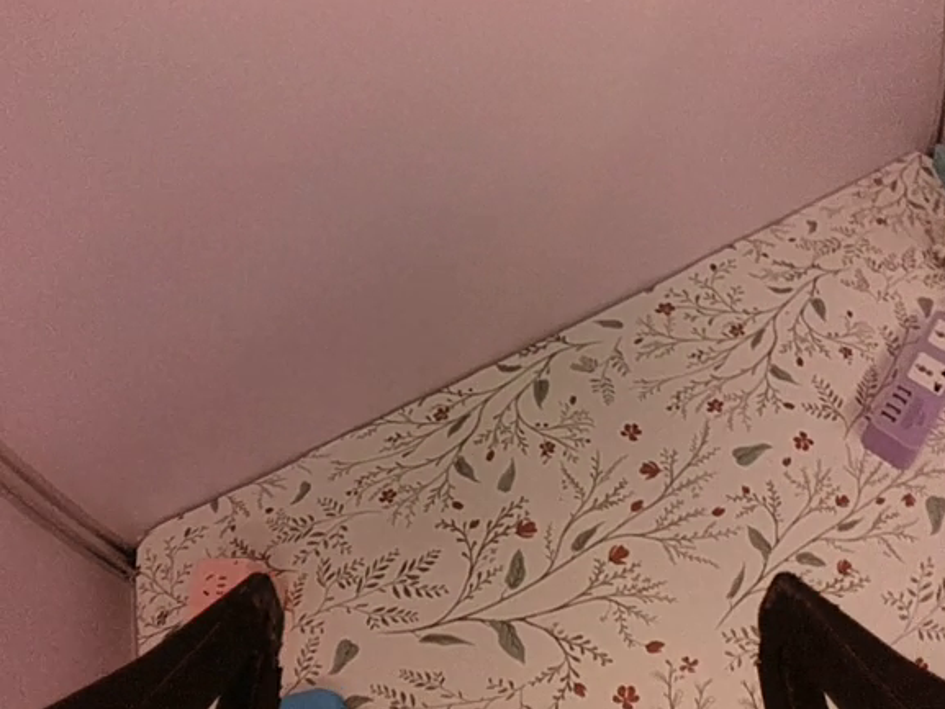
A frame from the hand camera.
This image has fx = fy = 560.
In the camera view, is neither 'the gripper is right of the purple power strip' nor 'the purple power strip is left of the gripper' false? Answer: no
To group a napkin with the purple power strip, which side of the photo, left or right, should it be placed on? Answer: right
If the next step is grabbing the white universal socket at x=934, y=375, which way, left or right in the camera image, should the gripper head? Answer: right
After a vertical flip of this frame, where would the white universal socket appear: left or right? Answer: right
